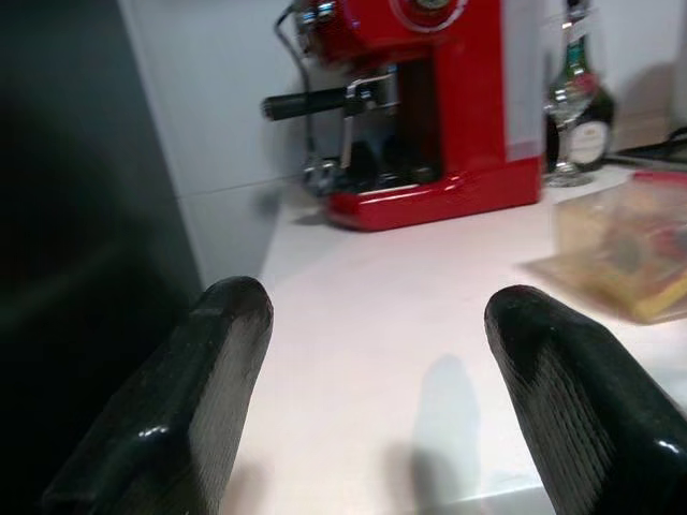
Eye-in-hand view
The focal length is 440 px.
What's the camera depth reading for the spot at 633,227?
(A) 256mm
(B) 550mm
A

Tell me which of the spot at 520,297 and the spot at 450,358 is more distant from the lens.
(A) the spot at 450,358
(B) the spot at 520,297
A

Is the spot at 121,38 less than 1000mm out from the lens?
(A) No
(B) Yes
B

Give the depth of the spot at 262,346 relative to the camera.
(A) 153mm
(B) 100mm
B

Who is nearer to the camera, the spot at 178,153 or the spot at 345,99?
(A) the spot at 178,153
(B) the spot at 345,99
B

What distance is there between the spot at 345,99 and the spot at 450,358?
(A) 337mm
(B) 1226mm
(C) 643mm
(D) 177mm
A

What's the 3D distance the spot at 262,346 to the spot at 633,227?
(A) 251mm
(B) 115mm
A

